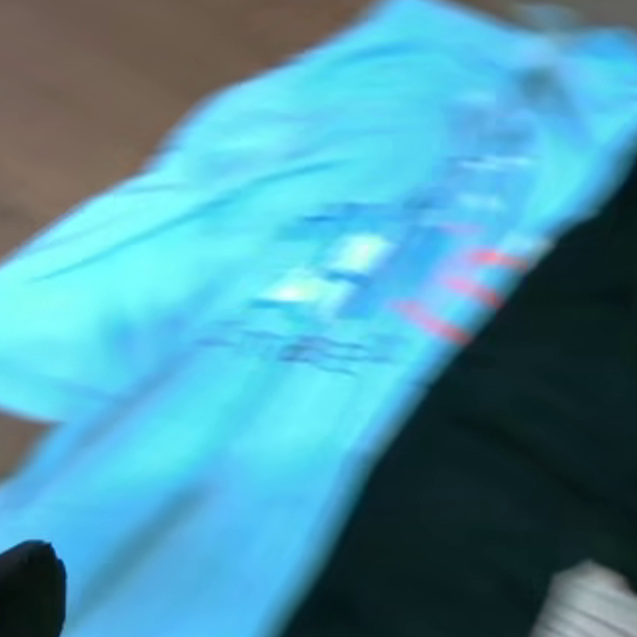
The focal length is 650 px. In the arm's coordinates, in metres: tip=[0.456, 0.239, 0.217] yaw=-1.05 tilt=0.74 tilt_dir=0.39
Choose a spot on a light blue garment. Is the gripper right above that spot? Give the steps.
Light blue garment: pixel (212, 325)
Spot straight below the gripper: (313, 546)
Gap right in the picture ≈ -0.051 m
Gap up in the picture ≈ 0.100 m
Picture right, in the arm's axes = (cos(yaw), sin(yaw)) = (cos(-1.05), sin(-1.05)) = (0.498, -0.867)
Picture up, in the arm's axes = (-sin(yaw), cos(yaw)) = (0.867, 0.498)
Move = gap right * picture right + gap up * picture up = -0.051 * (0.498, -0.867) + 0.100 * (0.867, 0.498) = (0.061, 0.094) m
Target = tip + move = (0.456, 0.239) + (0.061, 0.094) = (0.517, 0.333) m
Length of the move = sqrt(0.061^2 + 0.094^2) = 0.112 m
Lined up (within 0.02 m)? 0.112 >= 0.02, so no
